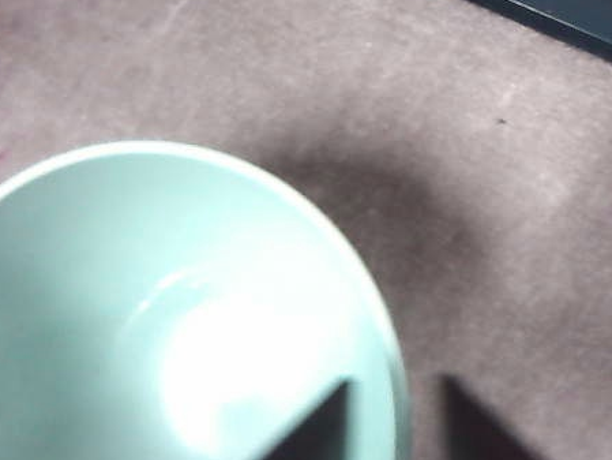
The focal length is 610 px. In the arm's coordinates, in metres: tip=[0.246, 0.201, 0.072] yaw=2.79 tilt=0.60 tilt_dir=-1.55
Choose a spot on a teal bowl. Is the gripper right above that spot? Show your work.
Teal bowl: pixel (157, 305)
Spot straight below the gripper: (398, 395)
Offset right in the image ~ -0.078 m
Offset up in the image ~ 0.023 m
Image right, in the arm's axes = (cos(yaw), sin(yaw)) = (cos(2.79), sin(2.79)) = (-0.939, 0.344)
Image up, in the arm's axes = (-sin(yaw), cos(yaw)) = (-0.344, -0.939)
Move = offset right * image right + offset up * image up = -0.078 * (-0.939, 0.344) + 0.023 * (-0.344, -0.939) = (0.065, -0.048) m
New position = tip + move = (0.246, 0.201) + (0.065, -0.048) = (0.311, 0.153) m
Distance to move = sqrt(0.065**2 + (-0.048)**2) = 0.081 m
Lined up (within 0.02 m)? 0.081 >= 0.02, so no
